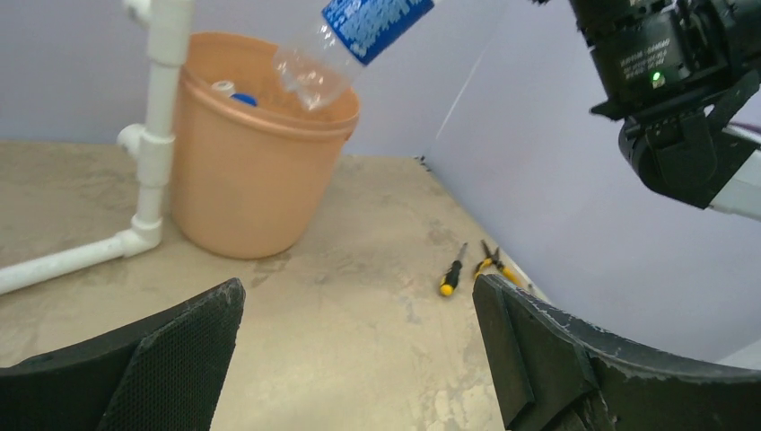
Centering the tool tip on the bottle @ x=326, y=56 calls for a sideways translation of 4.1 cm to the left.
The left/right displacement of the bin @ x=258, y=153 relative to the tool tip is 13.6 cm to the left.
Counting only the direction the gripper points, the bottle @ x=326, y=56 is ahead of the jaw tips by 23.2 cm.
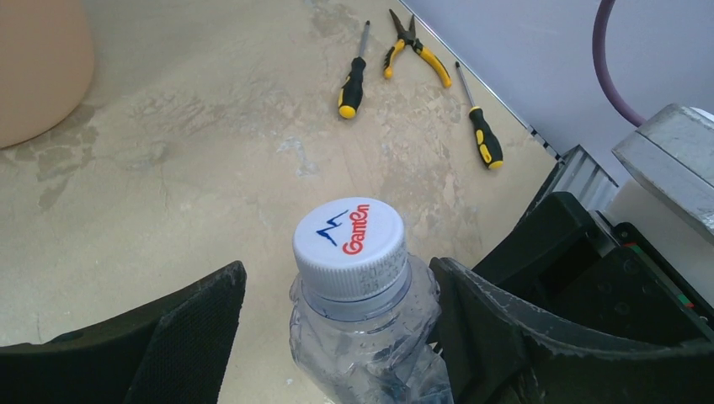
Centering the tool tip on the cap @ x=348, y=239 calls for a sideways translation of 0.4 cm to the right.
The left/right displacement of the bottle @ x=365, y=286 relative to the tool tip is 0.9 cm to the right.
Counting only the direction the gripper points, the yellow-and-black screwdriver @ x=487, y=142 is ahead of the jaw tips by 33.3 cm.
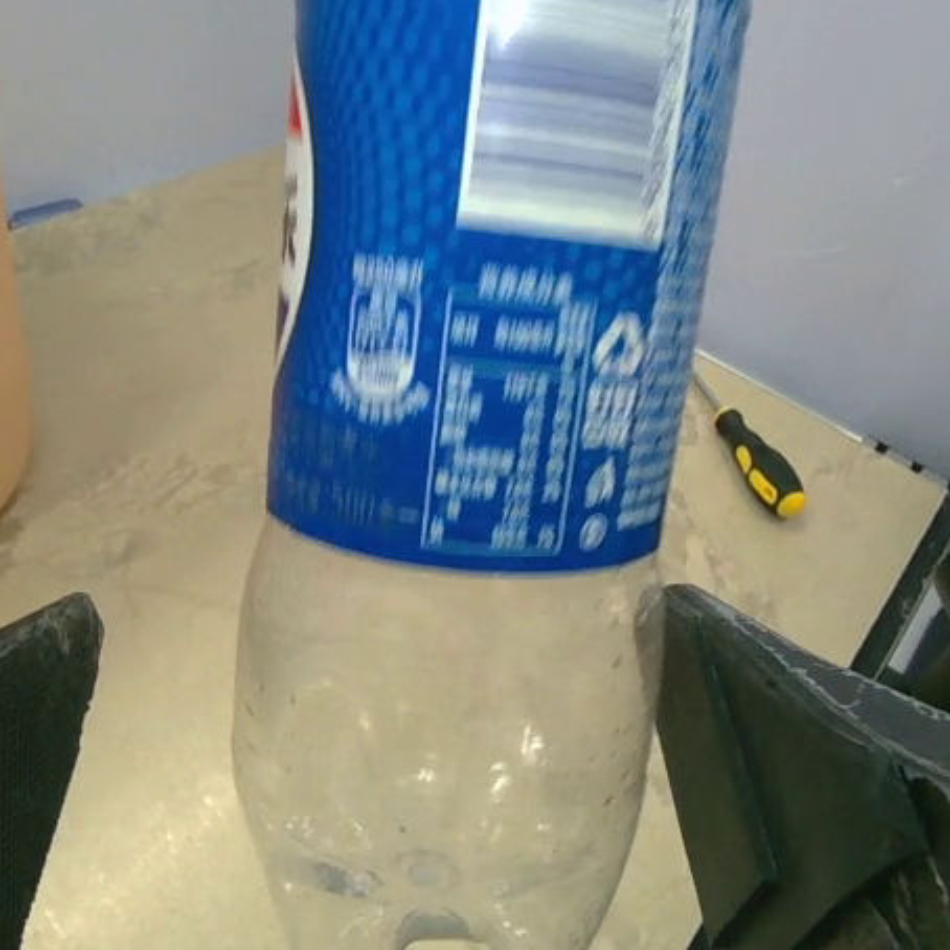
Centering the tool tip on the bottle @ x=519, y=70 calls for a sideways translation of 1.7 cm to the right.
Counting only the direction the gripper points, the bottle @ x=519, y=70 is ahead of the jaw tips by 1.3 cm.
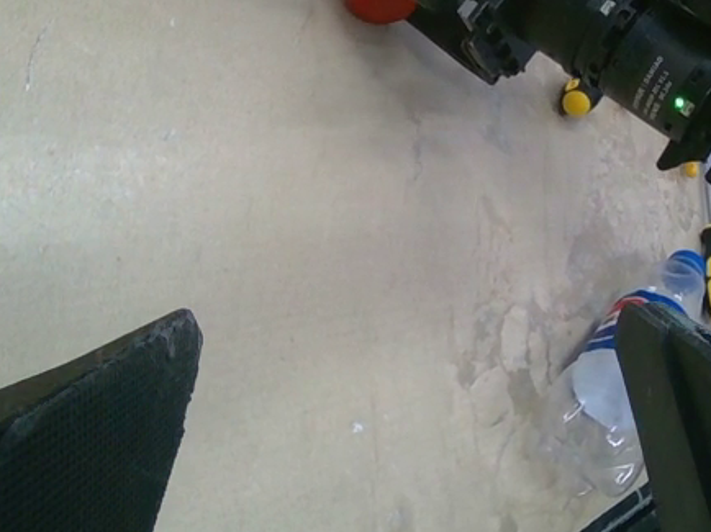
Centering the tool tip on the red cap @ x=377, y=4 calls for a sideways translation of 3.7 cm to the left.
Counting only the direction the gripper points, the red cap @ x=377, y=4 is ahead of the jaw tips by 27.2 cm.
